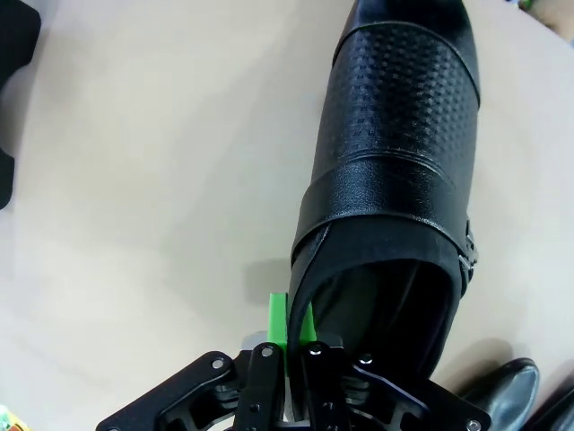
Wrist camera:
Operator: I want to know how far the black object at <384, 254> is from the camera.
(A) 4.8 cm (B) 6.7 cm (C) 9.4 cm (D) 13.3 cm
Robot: C
